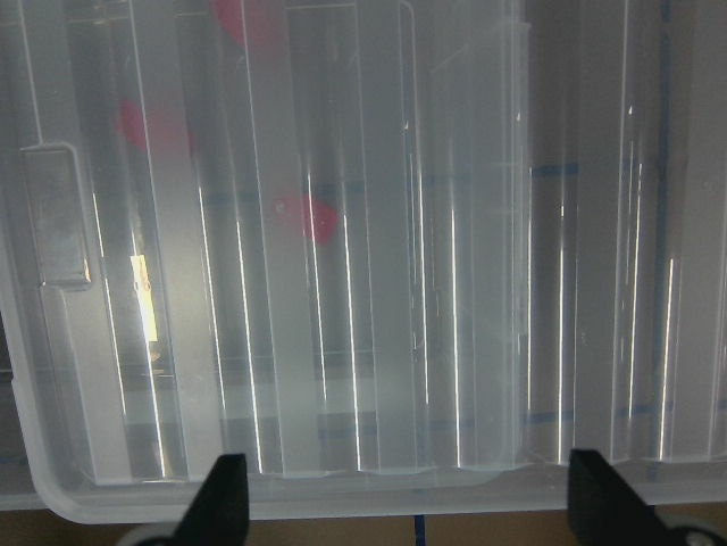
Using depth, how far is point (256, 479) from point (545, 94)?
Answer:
My estimate is 39 centimetres.
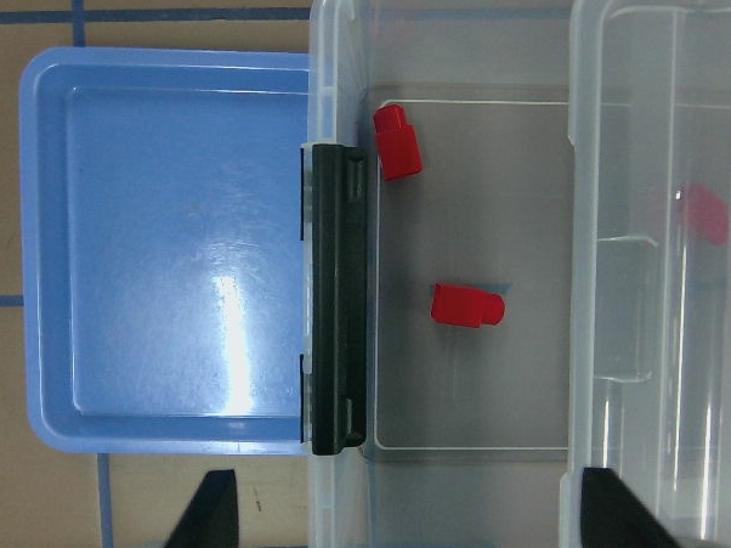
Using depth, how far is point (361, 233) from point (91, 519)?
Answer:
My estimate is 39 centimetres.
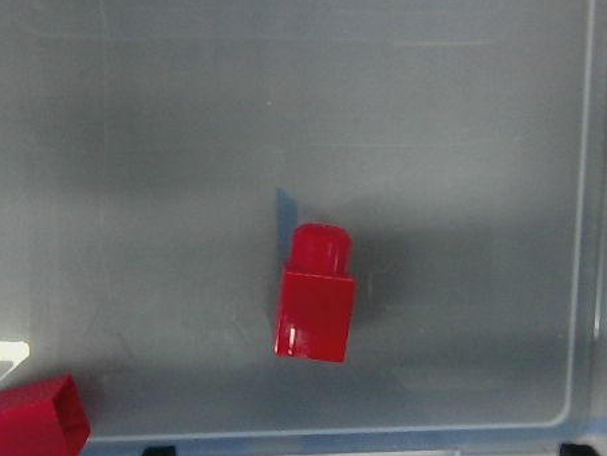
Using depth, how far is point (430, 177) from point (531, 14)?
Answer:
My estimate is 9 centimetres.
